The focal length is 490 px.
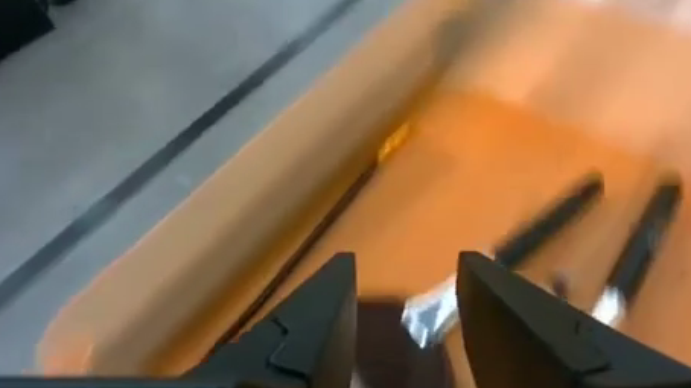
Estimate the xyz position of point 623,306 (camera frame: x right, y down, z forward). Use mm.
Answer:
(112, 45, 193)

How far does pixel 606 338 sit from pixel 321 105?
189 mm

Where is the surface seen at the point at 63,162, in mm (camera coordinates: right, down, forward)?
(-962, -110, 1709)

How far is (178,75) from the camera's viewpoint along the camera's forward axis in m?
1.876

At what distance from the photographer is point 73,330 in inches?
6.83

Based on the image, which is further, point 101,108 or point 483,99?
point 101,108

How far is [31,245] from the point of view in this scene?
4.942 ft

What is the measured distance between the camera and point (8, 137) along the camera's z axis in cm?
185.0

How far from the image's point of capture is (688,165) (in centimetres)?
22.9

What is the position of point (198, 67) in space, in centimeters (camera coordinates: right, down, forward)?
(-55.5, -47.9, 187.9)

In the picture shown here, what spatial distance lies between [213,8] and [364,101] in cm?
207.8

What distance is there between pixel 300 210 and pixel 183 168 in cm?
141.7

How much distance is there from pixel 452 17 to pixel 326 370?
0.782 ft

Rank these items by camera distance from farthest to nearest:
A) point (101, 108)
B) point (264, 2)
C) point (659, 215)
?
point (264, 2) → point (101, 108) → point (659, 215)

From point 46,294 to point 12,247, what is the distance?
0.248 metres

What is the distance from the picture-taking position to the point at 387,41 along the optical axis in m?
0.249

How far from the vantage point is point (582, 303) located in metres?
0.203

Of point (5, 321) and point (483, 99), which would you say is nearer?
point (483, 99)

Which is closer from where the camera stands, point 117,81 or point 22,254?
point 22,254

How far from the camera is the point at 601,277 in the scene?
8.18 inches

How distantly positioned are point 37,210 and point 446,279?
170.7 cm

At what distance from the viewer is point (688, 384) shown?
4.2 centimetres

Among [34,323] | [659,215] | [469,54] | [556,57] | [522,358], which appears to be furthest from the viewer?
[34,323]
